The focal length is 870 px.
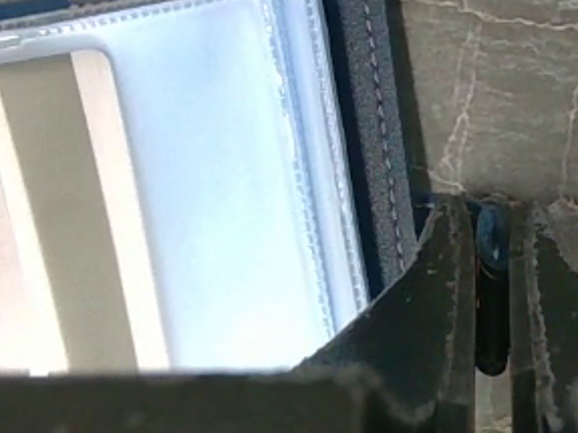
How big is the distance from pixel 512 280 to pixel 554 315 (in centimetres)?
1.2

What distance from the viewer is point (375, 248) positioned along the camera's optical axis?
0.156m

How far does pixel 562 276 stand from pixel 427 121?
0.056 metres

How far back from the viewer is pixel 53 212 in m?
0.167

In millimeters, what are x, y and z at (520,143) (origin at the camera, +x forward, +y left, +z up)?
(147, -40, 12)

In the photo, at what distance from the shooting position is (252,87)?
0.514 feet

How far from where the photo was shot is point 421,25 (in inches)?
5.88

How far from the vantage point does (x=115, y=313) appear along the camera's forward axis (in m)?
0.172

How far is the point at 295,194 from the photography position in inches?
6.24

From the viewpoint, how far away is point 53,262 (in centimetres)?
16.9

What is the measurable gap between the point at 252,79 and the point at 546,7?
0.173 ft

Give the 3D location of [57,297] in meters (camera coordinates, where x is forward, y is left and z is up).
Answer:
(0.169, 0.039, -0.013)

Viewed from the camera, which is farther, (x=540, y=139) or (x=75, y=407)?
(x=540, y=139)

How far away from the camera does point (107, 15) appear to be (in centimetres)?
16.4

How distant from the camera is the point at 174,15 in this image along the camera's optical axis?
0.521 feet

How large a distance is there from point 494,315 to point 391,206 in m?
0.061

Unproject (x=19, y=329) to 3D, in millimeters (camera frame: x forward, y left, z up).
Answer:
(173, 46, -19)

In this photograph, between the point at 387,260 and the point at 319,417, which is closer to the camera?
the point at 319,417

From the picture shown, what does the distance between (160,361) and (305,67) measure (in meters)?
0.060

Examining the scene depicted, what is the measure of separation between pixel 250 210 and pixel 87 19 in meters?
0.045
